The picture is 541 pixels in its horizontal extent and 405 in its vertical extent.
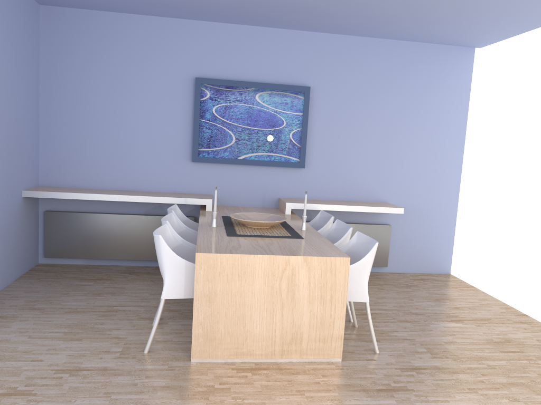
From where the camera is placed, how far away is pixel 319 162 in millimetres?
5349

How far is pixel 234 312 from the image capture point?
301 centimetres

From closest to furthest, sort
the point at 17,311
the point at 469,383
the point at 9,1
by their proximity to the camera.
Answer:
the point at 469,383 < the point at 17,311 < the point at 9,1

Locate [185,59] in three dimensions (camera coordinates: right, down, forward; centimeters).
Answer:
(-91, -153, 502)

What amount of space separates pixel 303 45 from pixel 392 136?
1.45 metres

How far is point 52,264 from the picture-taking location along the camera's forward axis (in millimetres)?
5043

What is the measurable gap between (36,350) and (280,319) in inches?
62.7

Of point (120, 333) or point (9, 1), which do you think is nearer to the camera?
point (120, 333)

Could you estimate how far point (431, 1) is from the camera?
3920 millimetres

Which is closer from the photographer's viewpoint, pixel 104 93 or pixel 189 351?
pixel 189 351

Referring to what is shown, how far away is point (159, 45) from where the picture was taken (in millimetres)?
4965

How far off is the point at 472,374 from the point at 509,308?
174 cm

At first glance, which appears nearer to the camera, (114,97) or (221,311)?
(221,311)

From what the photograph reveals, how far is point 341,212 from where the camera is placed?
215 inches

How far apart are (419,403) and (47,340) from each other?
2.44 m

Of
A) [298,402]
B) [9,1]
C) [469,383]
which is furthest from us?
[9,1]

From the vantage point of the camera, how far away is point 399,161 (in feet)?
18.0

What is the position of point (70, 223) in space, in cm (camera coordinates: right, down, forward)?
(-214, 23, 499)

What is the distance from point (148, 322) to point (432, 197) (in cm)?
363

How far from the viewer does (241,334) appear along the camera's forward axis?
3.04m

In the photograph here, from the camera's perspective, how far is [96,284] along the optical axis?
4.47 meters

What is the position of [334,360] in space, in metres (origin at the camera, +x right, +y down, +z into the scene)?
(0.43, 1.07, 3.15)

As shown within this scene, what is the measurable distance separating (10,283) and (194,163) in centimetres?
213
